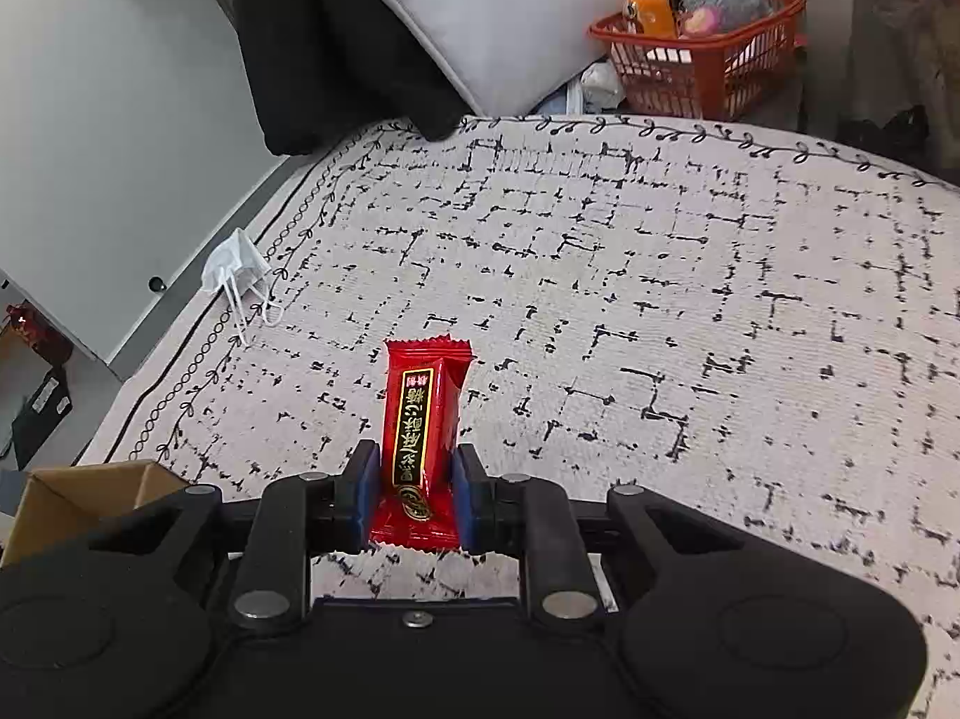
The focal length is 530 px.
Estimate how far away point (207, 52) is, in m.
1.218
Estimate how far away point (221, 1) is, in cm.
118.1
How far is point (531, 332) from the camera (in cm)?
28.7
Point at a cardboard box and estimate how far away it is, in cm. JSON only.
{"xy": [64, 503], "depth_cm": 29.3}
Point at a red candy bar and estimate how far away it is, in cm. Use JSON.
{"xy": [423, 370], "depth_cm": 15.1}
